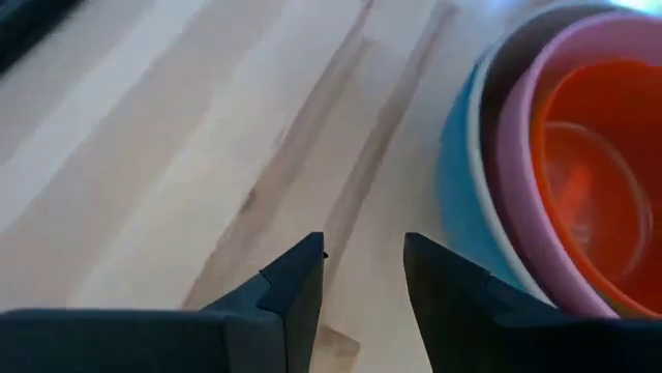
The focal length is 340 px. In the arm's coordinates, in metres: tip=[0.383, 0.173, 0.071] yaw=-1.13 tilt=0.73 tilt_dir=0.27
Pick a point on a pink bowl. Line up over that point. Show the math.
Pink bowl: pixel (619, 34)
Where the gripper would land: (333, 275)
Offset right in the picture ≈ 0.128 m
Offset up in the picture ≈ 0.105 m
Picture right, in the arm's axes = (cos(yaw), sin(yaw)) = (cos(-1.13), sin(-1.13)) = (0.427, -0.904)
Picture up, in the arm's axes = (-sin(yaw), cos(yaw)) = (0.904, 0.427)
Move = offset right * picture right + offset up * picture up = 0.128 * (0.427, -0.904) + 0.105 * (0.904, 0.427) = (0.150, -0.071) m
Target = tip + move = (0.383, 0.173) + (0.150, -0.071) = (0.533, 0.102) m
Length of the move = sqrt(0.150^2 + (-0.071)^2) = 0.166 m
Already lined up (within 0.02 m)? 0.166 >= 0.02, so no
